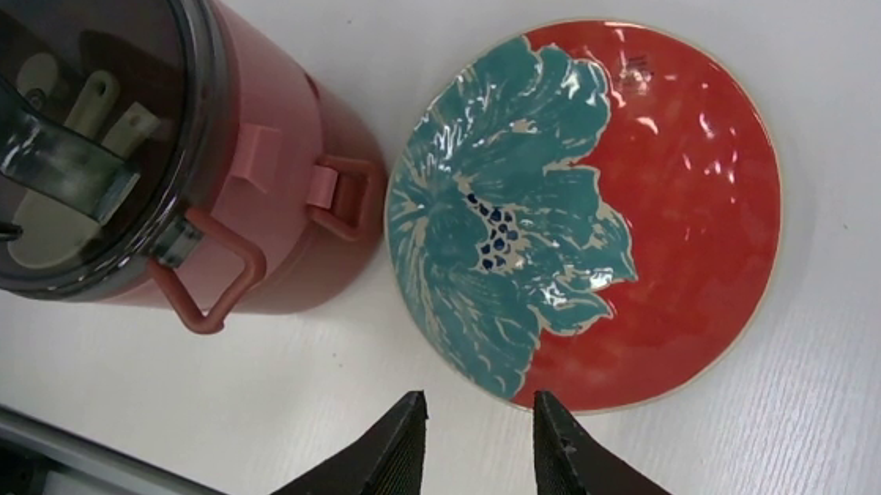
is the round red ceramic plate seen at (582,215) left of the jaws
No.

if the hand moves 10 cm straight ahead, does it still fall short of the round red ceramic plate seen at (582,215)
Yes.

